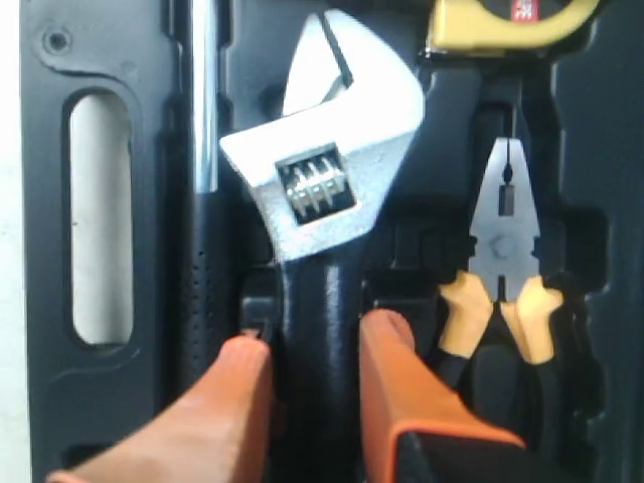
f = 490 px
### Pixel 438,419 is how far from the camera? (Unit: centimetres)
~7.6 centimetres

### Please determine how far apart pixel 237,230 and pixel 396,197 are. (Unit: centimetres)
~6.0 centimetres

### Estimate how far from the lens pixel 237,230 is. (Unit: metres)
~0.184 metres

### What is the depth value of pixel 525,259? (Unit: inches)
~7.2 inches

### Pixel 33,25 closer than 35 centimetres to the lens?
yep

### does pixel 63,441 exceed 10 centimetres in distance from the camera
yep

